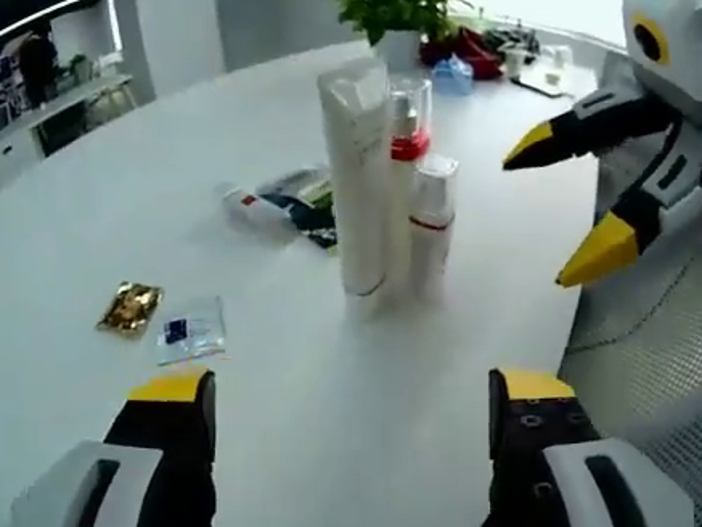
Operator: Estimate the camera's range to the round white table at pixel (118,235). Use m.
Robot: 0.366
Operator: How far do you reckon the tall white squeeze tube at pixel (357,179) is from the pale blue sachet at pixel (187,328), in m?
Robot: 0.197
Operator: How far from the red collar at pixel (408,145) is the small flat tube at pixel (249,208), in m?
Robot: 0.199
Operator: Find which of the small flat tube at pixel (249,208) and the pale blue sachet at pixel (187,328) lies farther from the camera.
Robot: small flat tube
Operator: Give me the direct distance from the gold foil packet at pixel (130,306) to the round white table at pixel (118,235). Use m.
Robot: 0.141
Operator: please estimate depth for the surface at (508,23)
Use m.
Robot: 1.214
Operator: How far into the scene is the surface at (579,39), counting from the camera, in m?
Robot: 1.349
